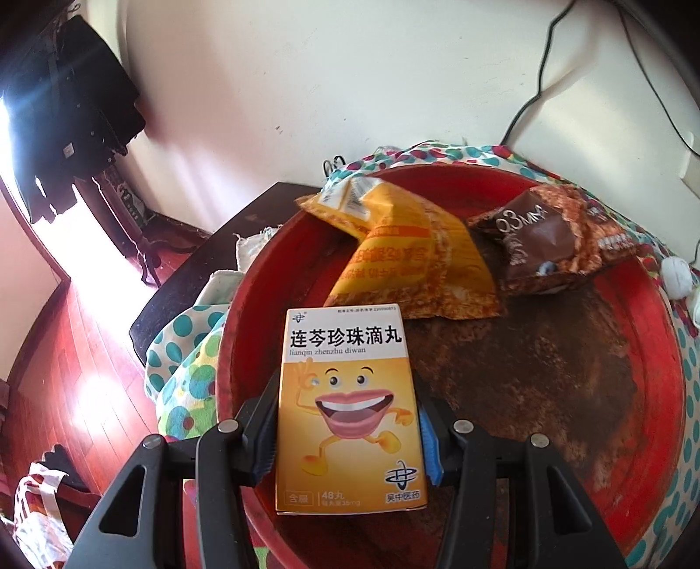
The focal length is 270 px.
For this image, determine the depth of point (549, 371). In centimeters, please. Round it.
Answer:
13
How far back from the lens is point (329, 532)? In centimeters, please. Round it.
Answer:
9
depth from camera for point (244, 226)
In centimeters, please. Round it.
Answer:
51
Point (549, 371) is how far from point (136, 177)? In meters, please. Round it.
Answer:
2.07
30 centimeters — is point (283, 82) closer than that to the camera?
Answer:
no
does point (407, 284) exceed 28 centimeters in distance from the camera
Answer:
no
